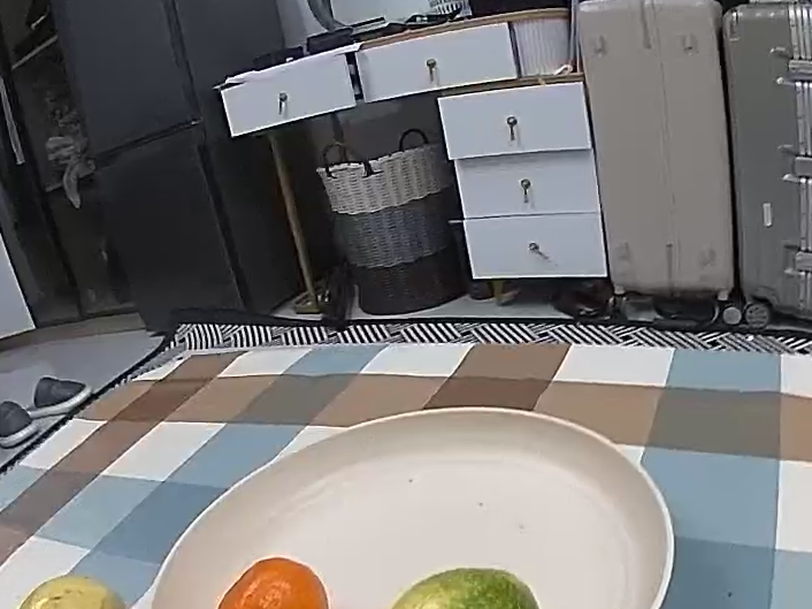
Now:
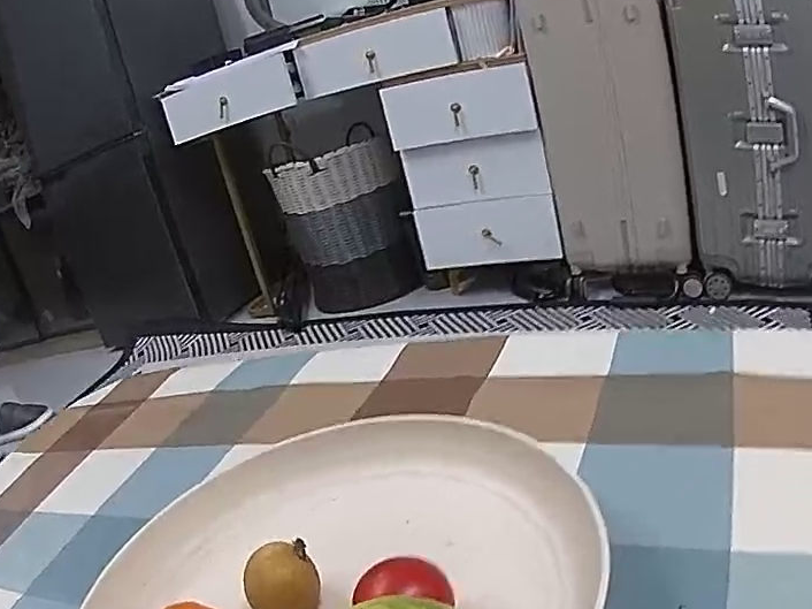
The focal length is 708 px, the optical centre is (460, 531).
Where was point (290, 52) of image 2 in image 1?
[352, 54]
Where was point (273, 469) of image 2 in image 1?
[353, 448]
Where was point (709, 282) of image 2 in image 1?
[748, 311]
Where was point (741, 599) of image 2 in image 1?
[785, 590]
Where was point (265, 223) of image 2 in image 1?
[314, 222]
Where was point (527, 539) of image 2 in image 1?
[593, 525]
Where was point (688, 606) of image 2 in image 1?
[737, 593]
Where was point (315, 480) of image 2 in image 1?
[392, 461]
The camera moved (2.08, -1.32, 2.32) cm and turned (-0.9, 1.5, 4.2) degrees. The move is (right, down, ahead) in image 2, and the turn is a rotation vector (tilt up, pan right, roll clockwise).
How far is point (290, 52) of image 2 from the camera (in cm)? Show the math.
Same point in image 1: (352, 54)
Lens distortion: too large to triangulate
Depth ≈ 134.4 cm
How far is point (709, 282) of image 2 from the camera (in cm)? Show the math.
Same point in image 1: (748, 311)
Lens distortion: too large to triangulate
Depth ≈ 142.4 cm
